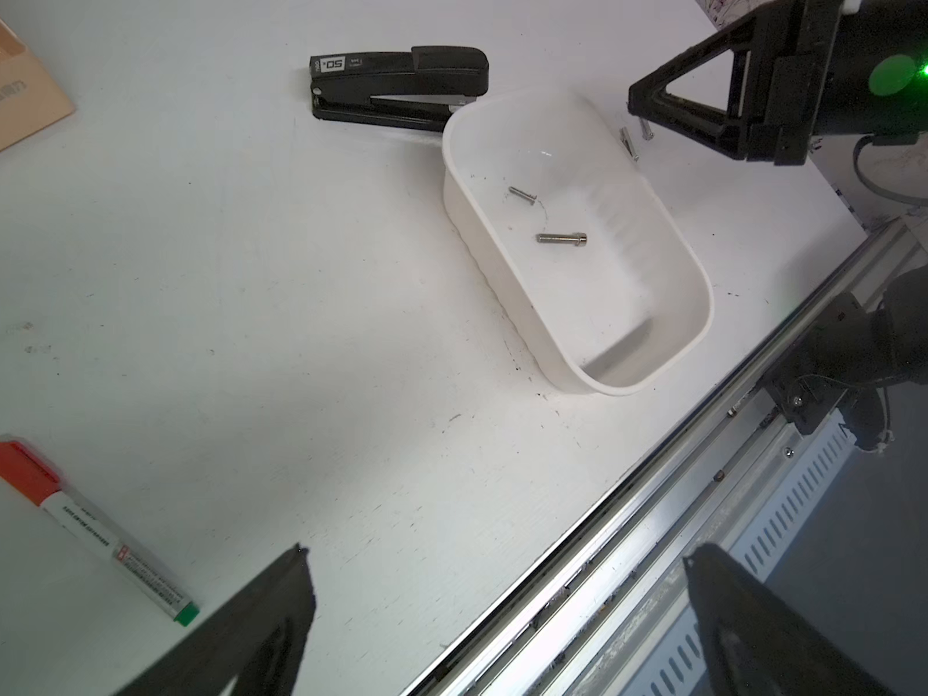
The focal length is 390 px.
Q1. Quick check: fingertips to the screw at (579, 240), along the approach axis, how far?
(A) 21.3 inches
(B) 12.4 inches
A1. B

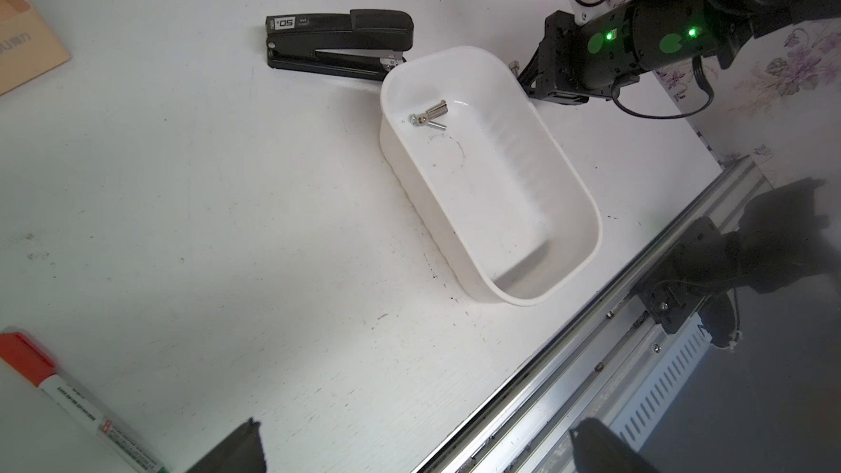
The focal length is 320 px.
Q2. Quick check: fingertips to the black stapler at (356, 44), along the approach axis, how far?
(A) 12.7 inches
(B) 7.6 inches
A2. A

